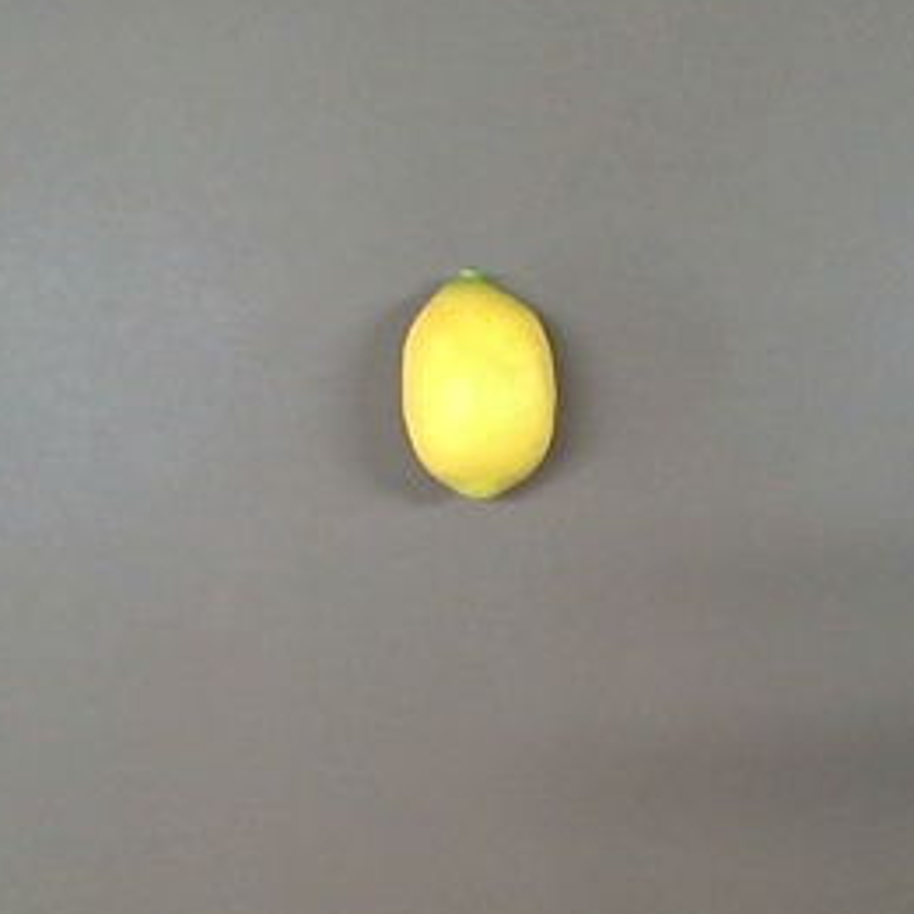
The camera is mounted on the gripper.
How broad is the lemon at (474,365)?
6.0 cm

